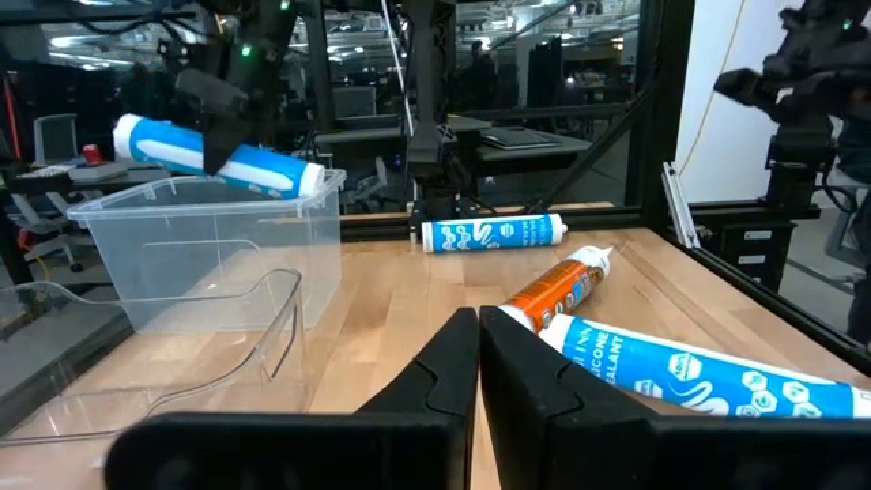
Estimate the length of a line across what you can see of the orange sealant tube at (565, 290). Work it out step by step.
Real size ~ 4.9 cm
Opposite edges: (549, 269), (576, 305)
Size in pixels = sqrt((576 - 549)**2 + (305 - 269)**2) = 45 px
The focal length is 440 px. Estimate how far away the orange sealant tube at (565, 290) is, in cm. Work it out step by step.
Distance from the camera = focal length * real size / size in pixels = 440 * 4.9 / 45 = 47.9 cm
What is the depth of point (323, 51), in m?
1.129
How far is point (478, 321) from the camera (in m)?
0.095
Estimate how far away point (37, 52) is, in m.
2.854
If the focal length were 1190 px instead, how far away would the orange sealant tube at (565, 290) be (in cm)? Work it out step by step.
Distance from the camera = focal length * real size / size in pixels = 1190 * 4.9 / 45 = 129.6 cm
